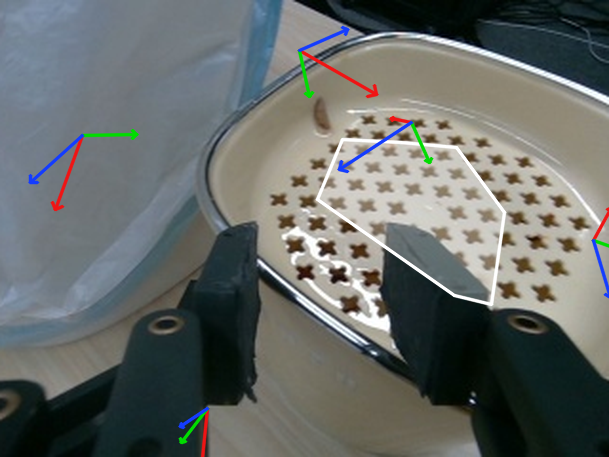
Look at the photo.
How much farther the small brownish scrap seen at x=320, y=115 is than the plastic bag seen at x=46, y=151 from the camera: 7 cm.
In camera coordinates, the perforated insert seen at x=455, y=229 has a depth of 15 cm.
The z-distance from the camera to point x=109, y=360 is 22 cm.
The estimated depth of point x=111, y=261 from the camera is 16 cm.
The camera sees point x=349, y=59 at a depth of 18 cm.
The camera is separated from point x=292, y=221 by 15 cm.
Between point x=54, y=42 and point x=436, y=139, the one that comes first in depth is point x=54, y=42.
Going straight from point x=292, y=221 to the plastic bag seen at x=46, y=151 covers 8 cm.
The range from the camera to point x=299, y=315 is 9 cm.
